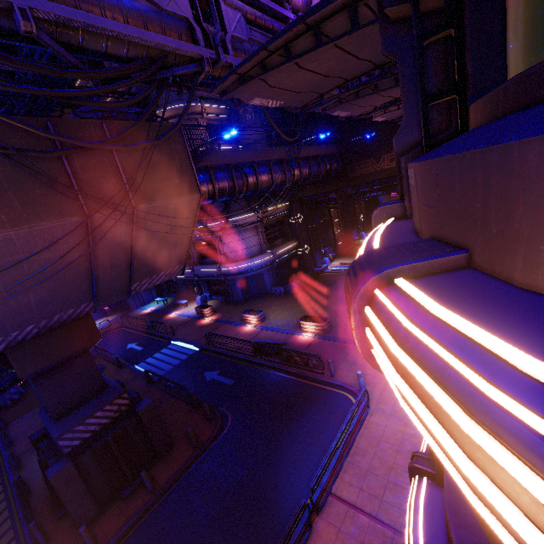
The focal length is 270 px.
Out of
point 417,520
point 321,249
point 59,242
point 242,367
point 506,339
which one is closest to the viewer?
point 506,339

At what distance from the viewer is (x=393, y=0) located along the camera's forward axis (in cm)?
283

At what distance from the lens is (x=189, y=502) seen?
34.4 feet

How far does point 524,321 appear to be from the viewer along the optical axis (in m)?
1.04

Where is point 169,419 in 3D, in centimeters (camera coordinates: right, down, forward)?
(-562, 809, 1492)

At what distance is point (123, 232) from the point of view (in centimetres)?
950

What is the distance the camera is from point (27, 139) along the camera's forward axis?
7.10 m

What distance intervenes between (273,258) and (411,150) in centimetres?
2534

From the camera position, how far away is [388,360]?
1436mm

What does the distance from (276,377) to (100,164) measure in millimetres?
13733

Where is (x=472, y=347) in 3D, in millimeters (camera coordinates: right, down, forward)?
(731, 275, 993)

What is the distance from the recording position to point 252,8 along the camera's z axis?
9.27 meters

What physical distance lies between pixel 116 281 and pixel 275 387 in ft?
33.2

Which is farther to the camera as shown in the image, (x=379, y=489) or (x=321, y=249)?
(x=321, y=249)

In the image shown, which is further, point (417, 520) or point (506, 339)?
point (417, 520)

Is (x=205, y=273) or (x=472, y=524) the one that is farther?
(x=205, y=273)

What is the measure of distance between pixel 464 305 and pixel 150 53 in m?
9.01

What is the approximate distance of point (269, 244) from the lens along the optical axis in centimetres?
3005

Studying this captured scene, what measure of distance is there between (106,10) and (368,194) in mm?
28295

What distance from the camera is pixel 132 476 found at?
11359 mm

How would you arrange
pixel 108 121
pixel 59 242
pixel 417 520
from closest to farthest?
1. pixel 417 520
2. pixel 59 242
3. pixel 108 121

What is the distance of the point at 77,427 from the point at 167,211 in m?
9.18

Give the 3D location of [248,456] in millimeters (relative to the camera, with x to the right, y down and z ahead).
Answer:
(-1014, 7981, 11797)
